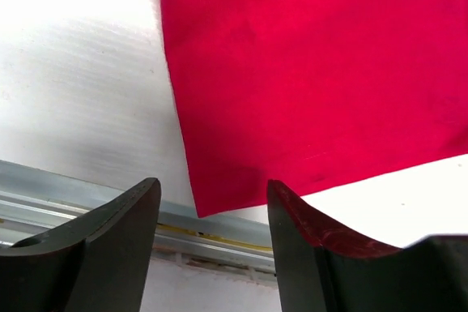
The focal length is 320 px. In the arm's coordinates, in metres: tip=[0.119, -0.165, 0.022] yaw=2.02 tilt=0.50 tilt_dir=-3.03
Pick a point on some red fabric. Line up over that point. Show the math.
Red fabric: pixel (327, 70)
Spot straight below the gripper: (207, 172)
Offset right in the picture ≈ 0.057 m
Offset up in the picture ≈ 0.050 m
Picture right, in the arm's axes = (cos(yaw), sin(yaw)) = (cos(2.02), sin(2.02)) = (-0.434, 0.901)
Picture up, in the arm's axes = (-sin(yaw), cos(yaw)) = (-0.901, -0.434)
Move = offset right × picture right + offset up × picture up = 0.057 × (-0.434, 0.901) + 0.050 × (-0.901, -0.434) = (-0.070, 0.030) m
Target = tip + move = (0.119, -0.165) + (-0.070, 0.030) = (0.049, -0.135) m
Distance to move = √((-0.070)² + 0.030²) = 0.076 m
Lined up to begin with (within 0.02 m)? 0.076 ≥ 0.02, so no
